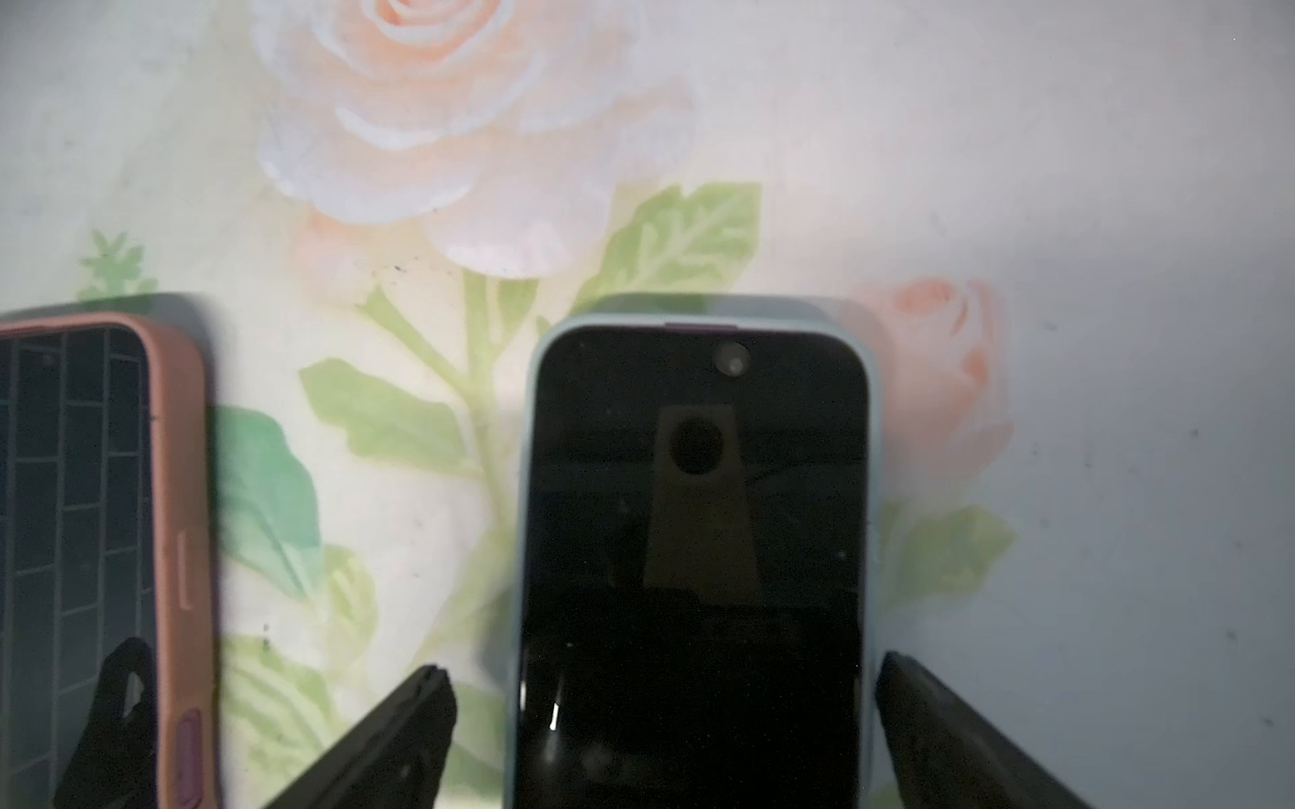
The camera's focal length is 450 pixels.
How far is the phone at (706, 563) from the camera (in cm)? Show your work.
Actual size ≈ 7.3 cm
Edge pixels: (520, 559), (871, 567)
Size in pixels = √((871 − 520)² + (567 − 559)²) = 351 px
Distance from the camera = focal length × actual size / size in pixels = 450 × 7.3 / 351 = 9.4 cm
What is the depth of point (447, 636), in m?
0.109
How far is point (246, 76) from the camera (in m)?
0.121
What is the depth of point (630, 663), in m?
0.096
